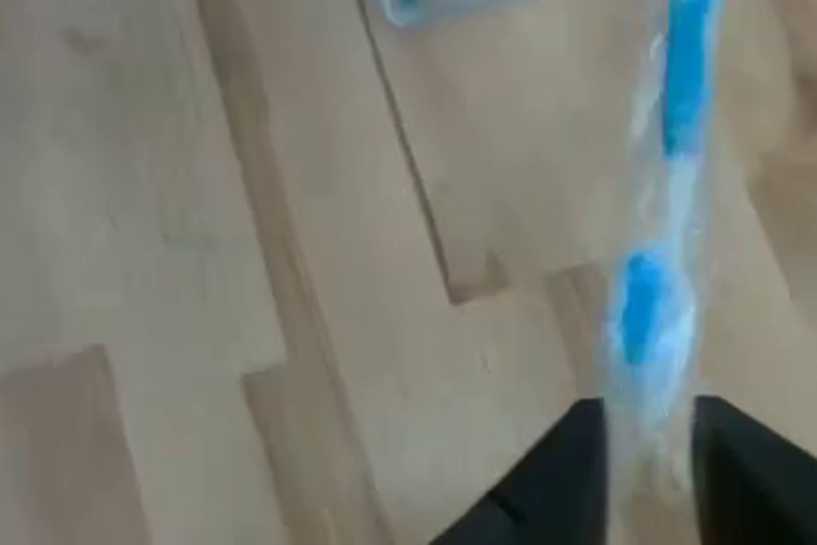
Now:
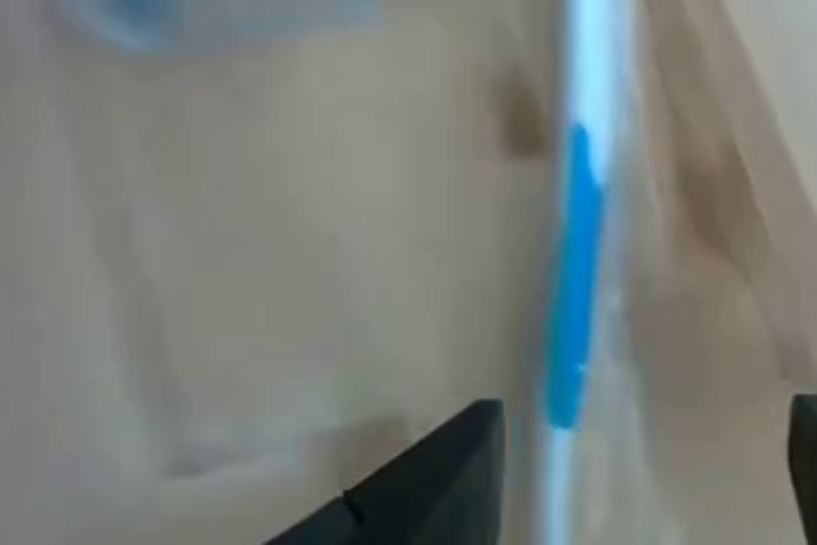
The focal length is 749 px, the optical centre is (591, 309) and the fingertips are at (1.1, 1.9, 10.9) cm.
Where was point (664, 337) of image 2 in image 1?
[789, 206]
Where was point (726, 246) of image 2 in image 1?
out of view
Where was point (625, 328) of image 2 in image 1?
[753, 199]
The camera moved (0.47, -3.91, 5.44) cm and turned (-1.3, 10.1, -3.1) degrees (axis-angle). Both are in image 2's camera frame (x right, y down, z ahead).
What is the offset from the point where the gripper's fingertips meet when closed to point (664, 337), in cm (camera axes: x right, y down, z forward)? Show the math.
Match in image 1: (789, 206)
Lens distortion: small
Without the rotation = (789, 206) rotated by (1.3, -10.1, 3.1) degrees = (659, 199)
Parallax in y = 199 - 337 = -138 px
Pixels from centre = 199 - 309 = -110 px
Depth = (focal length * move down - pixels from centre * move ahead) / parallax = (749 * (-3.91) - (-110) * 5.44) / (-138) = (-2928.59 - (-598.4)) / (-138) = -2330.19 / (-138) = 16.9 cm
Right of the camera = (x - centre x) * depth / focal length = (664 - 591) * 16.9 / 749 = 1.6 cm
Down from the camera = (y - centre y) * depth / focal length = (337 - 309) * 16.9 / 749 = 0.6 cm
From the fingertips = (right, down, depth) - fingertips = (1.6, 0.6, 16.9) - (1.1, 1.9, 10.9) = (0.5, -1.3, 6.0) cm
Between the fingers? no
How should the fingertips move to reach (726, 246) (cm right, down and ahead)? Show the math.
Match in image 1: out of view, so can't triangulate
Depth ≈ 16.9 cm
Right of the camera = (x - centre x) * depth / focal length = (726 - 591) * 16.9 / 749 = 3.0 cm
Down from the camera = (y - centre y) * depth / focal length = (246 - 309) * 16.9 / 749 = -1.4 cm
From the fingertips = (right, down, depth) - fingertips = (3.0, -1.4, 16.9) - (1.1, 1.9, 10.9) = (1.9, -3.3, 6.0) cm
Between the fingers? no
